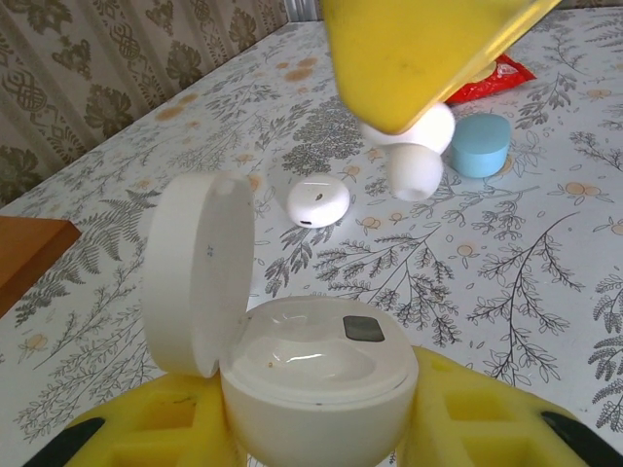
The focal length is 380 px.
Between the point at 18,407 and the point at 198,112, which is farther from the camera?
the point at 198,112

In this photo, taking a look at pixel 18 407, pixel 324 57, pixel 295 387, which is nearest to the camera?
pixel 295 387

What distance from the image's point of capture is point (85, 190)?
1.328 feet

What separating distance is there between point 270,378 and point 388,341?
28 mm

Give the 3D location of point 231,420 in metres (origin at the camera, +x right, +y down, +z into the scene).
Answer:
(-0.015, 0.034, 0.068)

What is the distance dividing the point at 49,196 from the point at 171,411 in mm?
441

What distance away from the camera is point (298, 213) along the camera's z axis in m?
0.275

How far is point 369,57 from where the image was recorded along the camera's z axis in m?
0.062

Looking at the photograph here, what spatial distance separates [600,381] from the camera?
0.169m

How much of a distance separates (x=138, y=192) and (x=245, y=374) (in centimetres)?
35.8

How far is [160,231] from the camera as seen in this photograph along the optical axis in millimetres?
59

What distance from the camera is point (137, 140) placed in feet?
1.530

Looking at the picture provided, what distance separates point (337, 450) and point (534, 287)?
191mm

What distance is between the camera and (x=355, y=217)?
282 millimetres

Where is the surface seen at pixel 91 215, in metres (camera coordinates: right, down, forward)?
(-0.215, -0.018, 0.364)

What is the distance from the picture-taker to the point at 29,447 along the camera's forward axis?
205 millimetres

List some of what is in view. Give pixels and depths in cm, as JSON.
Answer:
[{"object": "charging case", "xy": [311, 380], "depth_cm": 6.4}, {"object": "blue case", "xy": [479, 145], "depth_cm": 27.3}]

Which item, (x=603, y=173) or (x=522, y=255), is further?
(x=603, y=173)
